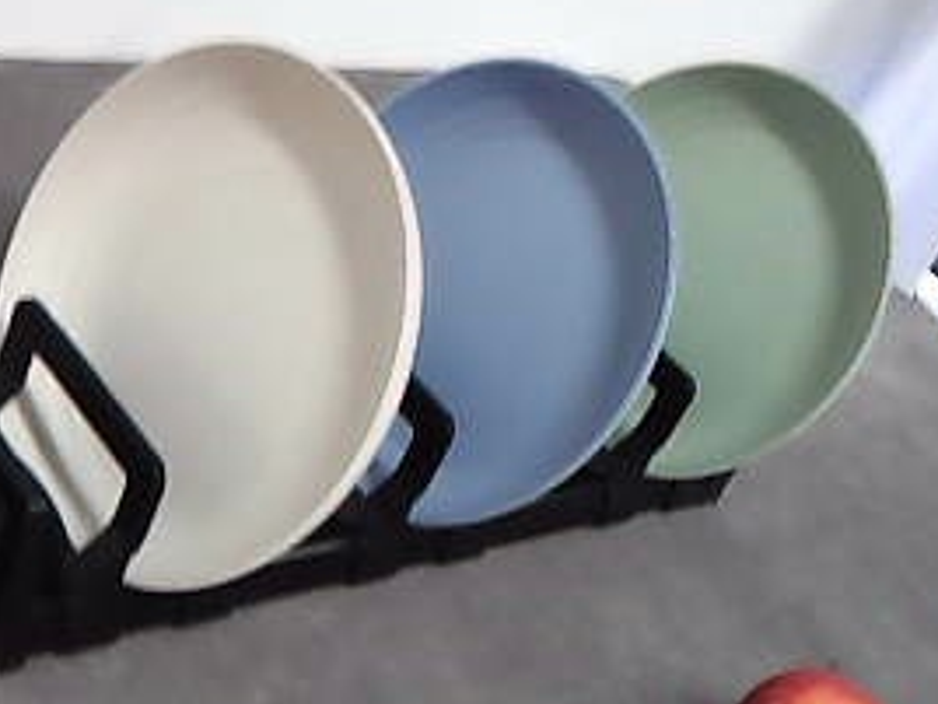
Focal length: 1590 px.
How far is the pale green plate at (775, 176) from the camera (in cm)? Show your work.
True size ≈ 17.9 cm
Edges: (756, 69), (777, 439)
Size in pixels = sqrt((777 - 756)^2 + (439 - 69)^2) = 371 px
Depth = focal length * true size / size in pixels = 1590 * 17.9 / 371 = 76.7 cm
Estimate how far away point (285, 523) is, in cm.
53.6
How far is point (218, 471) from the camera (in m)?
0.572
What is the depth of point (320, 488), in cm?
52.9
